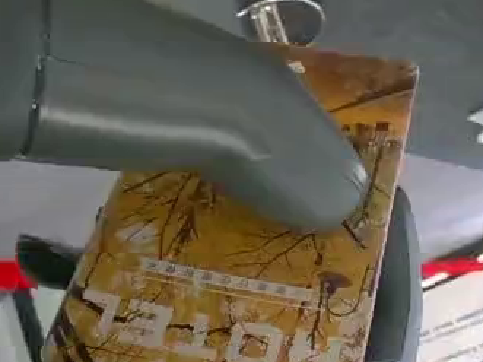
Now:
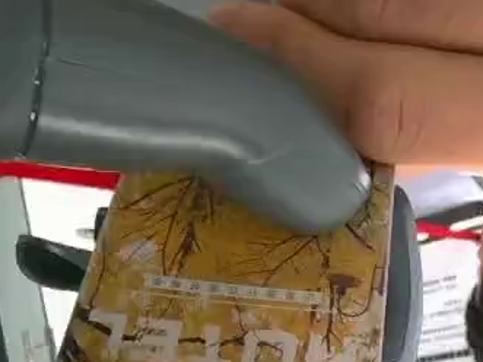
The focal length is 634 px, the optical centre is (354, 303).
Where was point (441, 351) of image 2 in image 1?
out of view
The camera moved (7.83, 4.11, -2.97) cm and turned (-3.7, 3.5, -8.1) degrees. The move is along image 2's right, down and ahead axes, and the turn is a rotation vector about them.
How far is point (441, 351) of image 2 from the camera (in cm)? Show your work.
Same point in image 1: out of view, so can't triangulate
Estimated depth ≈ 772.1 cm
